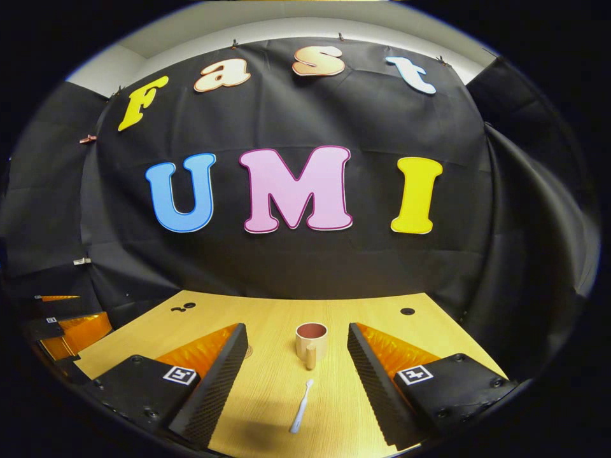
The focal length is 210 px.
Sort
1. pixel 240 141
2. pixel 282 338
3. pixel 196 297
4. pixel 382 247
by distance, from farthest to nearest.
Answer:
pixel 196 297 > pixel 382 247 > pixel 240 141 > pixel 282 338

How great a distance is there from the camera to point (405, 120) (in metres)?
0.567

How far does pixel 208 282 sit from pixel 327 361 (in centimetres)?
63.6

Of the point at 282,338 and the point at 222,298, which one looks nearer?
the point at 282,338

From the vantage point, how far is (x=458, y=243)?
0.643 metres

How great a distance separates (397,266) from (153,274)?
1.067m

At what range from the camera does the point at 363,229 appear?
661mm

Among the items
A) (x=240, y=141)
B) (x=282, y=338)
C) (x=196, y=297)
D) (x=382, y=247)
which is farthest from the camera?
(x=196, y=297)

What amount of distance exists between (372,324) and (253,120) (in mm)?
833

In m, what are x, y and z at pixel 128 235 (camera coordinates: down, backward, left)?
(0.027, -0.687, 0.819)

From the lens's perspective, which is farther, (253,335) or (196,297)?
(196,297)

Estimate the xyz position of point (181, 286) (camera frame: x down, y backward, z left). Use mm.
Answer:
(310, -813, 590)

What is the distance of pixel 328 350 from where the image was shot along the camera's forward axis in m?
0.442

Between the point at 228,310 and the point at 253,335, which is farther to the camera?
the point at 228,310

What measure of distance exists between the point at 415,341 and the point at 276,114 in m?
0.879

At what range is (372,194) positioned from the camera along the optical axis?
2.080ft

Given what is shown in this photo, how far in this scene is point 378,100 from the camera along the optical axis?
55.5 cm

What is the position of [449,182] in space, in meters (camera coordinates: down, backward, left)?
(-0.199, -0.600, -0.530)

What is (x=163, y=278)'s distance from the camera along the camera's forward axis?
779mm

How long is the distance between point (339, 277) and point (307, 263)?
0.132 metres

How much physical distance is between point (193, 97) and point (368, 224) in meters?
0.861

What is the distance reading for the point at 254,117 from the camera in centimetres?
57.7

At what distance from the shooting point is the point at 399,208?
2.096 ft
